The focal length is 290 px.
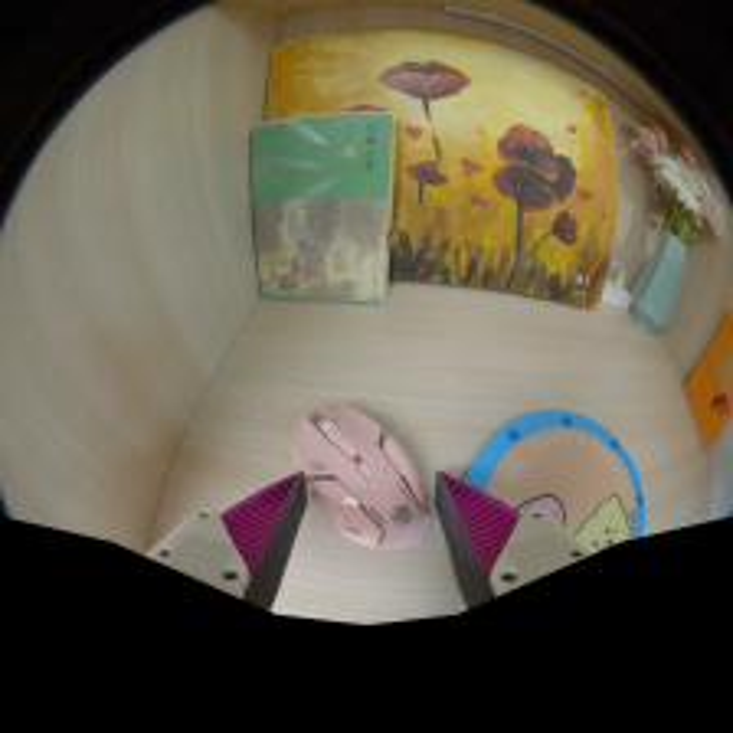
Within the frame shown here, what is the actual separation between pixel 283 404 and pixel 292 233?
0.200 meters

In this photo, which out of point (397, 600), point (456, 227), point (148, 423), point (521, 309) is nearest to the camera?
point (397, 600)

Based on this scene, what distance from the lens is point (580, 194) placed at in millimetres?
241

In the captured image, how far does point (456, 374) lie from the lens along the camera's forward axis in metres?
0.269

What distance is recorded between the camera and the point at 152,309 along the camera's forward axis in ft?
0.573

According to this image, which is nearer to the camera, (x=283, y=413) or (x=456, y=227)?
(x=283, y=413)

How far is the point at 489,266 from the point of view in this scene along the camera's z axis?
0.336 meters

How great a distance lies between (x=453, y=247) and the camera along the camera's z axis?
0.331m

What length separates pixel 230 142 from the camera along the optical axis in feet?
0.682

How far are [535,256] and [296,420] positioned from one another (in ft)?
1.155

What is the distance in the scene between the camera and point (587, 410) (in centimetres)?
22.8

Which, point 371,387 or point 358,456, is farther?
point 371,387

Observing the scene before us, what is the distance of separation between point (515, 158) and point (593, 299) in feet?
0.789

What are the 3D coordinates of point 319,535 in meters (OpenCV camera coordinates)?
(-0.034, 0.118, 0.173)

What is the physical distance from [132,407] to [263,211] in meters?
0.262

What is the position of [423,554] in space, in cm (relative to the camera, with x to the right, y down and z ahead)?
(3.9, 12.9, 16.1)

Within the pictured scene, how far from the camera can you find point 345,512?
0.526 feet

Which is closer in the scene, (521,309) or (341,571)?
(341,571)

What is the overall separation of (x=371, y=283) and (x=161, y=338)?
23.6 centimetres

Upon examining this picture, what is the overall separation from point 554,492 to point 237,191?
0.433 m

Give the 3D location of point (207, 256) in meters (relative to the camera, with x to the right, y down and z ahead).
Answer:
(-0.158, -0.108, 0.237)

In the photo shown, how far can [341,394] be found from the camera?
0.257 meters

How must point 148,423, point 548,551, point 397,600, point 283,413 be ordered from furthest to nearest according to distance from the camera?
point 283,413, point 148,423, point 397,600, point 548,551
